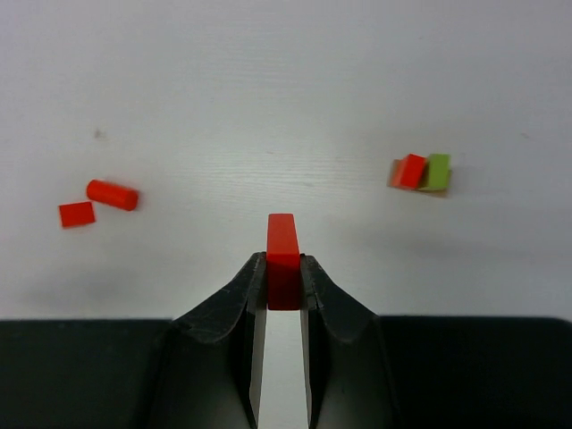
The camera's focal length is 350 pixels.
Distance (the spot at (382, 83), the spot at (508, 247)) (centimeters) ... 19.1
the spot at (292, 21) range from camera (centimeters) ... 34.8
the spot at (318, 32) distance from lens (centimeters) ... 34.4
